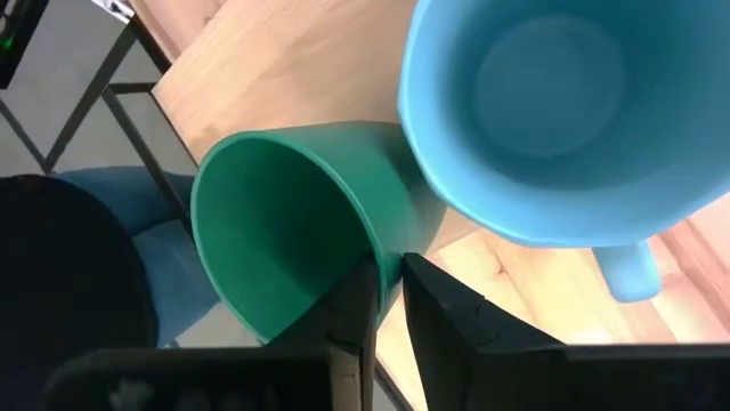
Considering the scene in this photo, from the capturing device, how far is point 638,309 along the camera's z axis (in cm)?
32.3

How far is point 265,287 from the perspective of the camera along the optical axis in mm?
143

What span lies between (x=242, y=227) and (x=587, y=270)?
12.27 inches

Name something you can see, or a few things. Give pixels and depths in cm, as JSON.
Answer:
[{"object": "dark green cup", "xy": [285, 217], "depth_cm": 16.3}, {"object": "light blue mug", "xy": [560, 114], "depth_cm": 17.0}]

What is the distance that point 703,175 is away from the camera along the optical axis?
0.09m

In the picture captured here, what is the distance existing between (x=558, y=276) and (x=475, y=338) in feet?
1.06

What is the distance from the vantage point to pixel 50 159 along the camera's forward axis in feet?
6.04

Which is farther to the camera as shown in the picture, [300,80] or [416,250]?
[300,80]

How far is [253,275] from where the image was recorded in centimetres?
14.3

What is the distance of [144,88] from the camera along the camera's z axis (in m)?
0.26

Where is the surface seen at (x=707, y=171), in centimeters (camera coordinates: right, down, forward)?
(8.4, -0.8, 9.0)

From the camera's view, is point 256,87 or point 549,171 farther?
point 256,87

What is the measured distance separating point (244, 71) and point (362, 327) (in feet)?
0.71

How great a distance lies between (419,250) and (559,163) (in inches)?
3.29

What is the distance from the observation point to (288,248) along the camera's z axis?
16.0 cm

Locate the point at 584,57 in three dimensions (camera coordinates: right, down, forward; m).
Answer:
(0.097, -0.063, 0.162)

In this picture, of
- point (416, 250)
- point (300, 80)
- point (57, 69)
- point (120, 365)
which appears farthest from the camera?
point (57, 69)

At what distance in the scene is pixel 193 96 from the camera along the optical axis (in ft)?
0.84
